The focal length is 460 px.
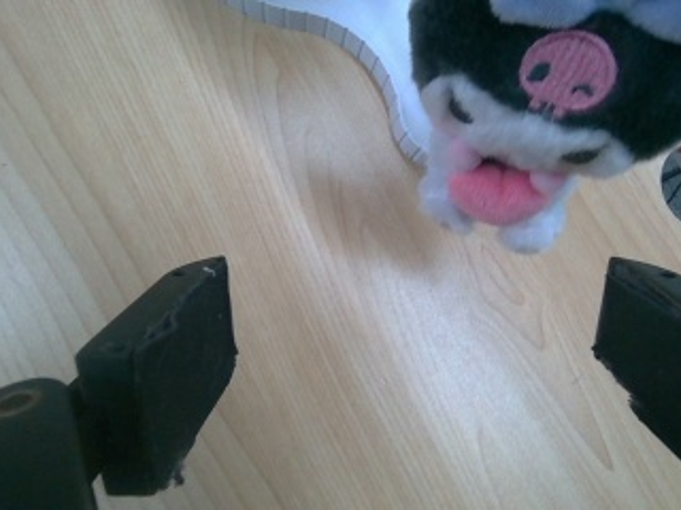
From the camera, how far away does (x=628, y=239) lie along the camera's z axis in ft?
0.786

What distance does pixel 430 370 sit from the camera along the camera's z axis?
0.732ft

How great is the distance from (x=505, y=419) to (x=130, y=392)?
20.3cm

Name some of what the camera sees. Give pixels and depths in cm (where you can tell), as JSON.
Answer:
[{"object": "plush toy", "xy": [573, 105]}, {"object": "pink skull emblem", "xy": [567, 71], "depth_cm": 10.0}]

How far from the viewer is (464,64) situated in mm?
109

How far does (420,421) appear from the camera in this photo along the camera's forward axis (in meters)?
0.220

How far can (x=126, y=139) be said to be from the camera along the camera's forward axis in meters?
0.221

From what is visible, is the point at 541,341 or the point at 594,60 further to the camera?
the point at 541,341

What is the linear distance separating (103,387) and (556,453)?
228 mm

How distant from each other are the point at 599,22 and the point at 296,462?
20.2 cm

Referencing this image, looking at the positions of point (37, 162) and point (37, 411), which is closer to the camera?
point (37, 411)

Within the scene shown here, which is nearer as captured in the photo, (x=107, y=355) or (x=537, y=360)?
(x=107, y=355)

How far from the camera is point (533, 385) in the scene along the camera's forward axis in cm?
22.7

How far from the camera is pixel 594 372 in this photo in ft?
0.757

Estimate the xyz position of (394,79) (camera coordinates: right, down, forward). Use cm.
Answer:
(2.7, -8.7, 22.7)

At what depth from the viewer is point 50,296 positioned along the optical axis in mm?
211

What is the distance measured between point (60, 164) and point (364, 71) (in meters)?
0.149

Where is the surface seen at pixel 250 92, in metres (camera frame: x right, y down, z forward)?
(-0.043, -0.079, 0.228)
